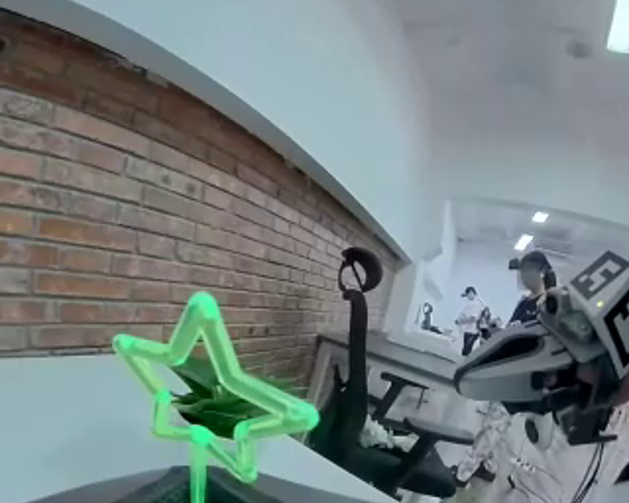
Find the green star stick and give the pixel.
[207, 401]
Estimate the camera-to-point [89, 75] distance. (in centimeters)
Around 50.4cm.
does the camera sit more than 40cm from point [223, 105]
Yep.
